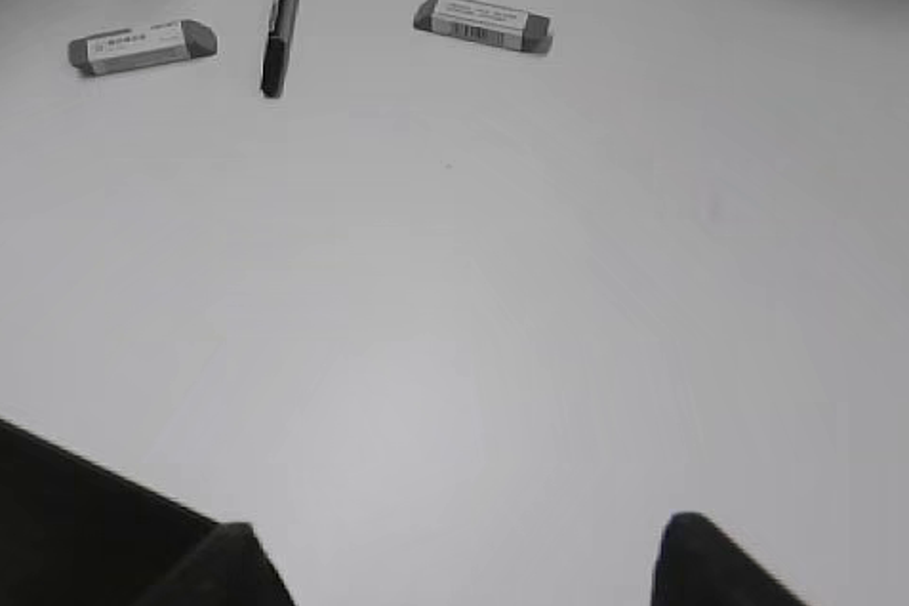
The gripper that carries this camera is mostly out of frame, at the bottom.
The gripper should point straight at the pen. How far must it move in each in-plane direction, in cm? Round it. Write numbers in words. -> Eight centimetres to the left; five centimetres up.
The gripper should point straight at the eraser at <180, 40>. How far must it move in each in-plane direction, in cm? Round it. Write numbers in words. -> Twelve centimetres to the left; four centimetres up.
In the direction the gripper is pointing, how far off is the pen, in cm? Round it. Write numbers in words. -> Thirty-eight centimetres.
